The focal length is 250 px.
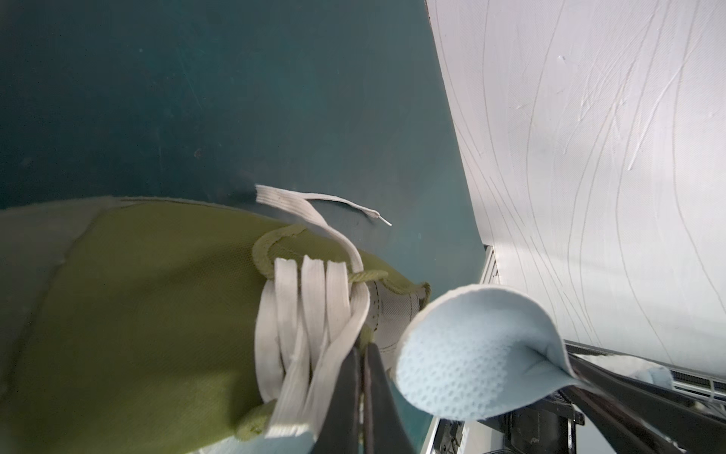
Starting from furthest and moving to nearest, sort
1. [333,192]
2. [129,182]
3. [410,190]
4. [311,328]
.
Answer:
[410,190] > [333,192] > [129,182] > [311,328]

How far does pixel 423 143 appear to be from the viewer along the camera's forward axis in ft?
1.160

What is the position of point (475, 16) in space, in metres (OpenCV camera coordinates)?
(0.185, -0.308, 0.408)

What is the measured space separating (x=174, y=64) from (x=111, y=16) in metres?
0.027

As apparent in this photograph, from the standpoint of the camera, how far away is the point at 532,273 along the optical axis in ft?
1.869

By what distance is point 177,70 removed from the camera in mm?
138

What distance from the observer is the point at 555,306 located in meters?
0.579

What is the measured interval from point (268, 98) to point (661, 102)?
50.8cm

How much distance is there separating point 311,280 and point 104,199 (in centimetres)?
10.1

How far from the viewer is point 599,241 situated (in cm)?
46.6

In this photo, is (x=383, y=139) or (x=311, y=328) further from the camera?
(x=383, y=139)

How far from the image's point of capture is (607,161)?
15.97 inches

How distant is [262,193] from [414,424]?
13.15 inches

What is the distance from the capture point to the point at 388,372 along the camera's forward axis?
15.3 centimetres

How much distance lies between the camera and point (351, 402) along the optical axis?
0.232 ft

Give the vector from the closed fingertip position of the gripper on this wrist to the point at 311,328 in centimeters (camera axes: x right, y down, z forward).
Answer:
(-1.9, -1.1, 0.5)

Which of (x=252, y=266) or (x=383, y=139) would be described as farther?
(x=383, y=139)

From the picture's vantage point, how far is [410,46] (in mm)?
332

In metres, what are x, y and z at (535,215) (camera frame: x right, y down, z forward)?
(0.350, -0.011, 0.505)

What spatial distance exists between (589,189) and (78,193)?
0.615m

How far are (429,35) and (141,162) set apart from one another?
1.328 ft

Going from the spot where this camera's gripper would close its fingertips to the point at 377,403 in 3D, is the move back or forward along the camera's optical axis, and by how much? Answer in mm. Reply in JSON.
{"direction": "back", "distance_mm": 25}

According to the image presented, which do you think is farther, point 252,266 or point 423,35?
point 423,35

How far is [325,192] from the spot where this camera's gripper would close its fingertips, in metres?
0.140

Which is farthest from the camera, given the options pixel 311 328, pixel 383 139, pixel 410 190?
pixel 410 190

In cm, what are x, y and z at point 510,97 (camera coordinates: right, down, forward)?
(25.8, -19.9, 43.6)

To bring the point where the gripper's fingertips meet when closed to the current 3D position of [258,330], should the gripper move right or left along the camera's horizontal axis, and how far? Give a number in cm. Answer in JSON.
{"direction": "left", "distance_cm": 4.1}
